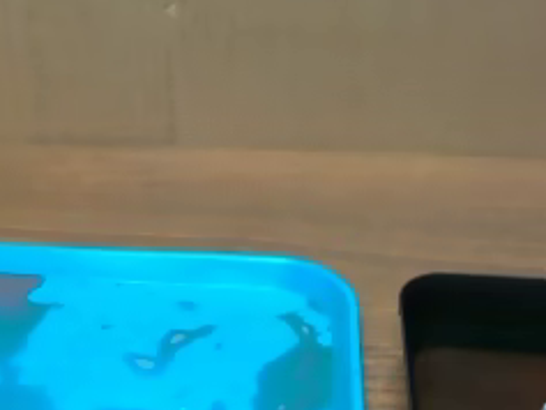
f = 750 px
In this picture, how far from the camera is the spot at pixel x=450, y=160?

about 61.8 cm

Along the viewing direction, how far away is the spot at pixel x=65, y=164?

about 61.9 cm

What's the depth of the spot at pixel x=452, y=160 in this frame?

about 61.8 cm

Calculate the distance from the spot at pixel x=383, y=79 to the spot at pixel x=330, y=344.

about 27.5 cm

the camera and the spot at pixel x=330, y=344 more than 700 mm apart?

no

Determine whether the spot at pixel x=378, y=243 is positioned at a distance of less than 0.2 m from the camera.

no

